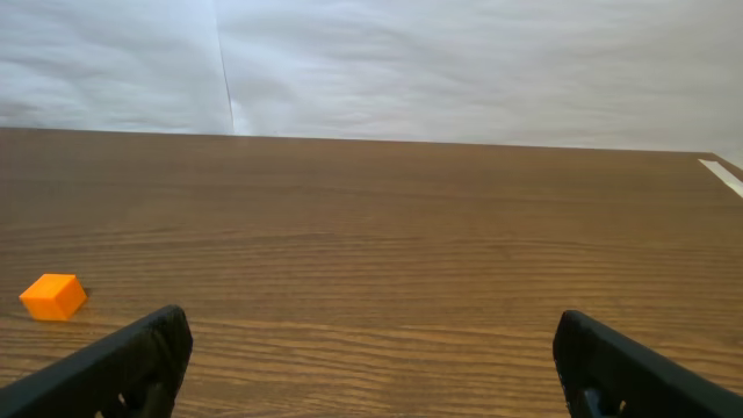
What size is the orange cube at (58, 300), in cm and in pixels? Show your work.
True span ≈ 4.0 cm
Edges: (38, 279), (72, 316)
Span in pixels = √((72 - 38)² + (316 - 279)²) = 50 px
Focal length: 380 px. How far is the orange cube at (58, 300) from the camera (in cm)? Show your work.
Distance from the camera = focal length · true span / span in pixels = 380 · 4.0 / 50 = 30.4 cm
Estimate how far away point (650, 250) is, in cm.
41.1
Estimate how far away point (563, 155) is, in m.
0.61
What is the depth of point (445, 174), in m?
0.54
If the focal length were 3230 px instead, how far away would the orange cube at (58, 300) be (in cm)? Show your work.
Distance from the camera = focal length · true span / span in pixels = 3230 · 4.0 / 50 = 258.4 cm
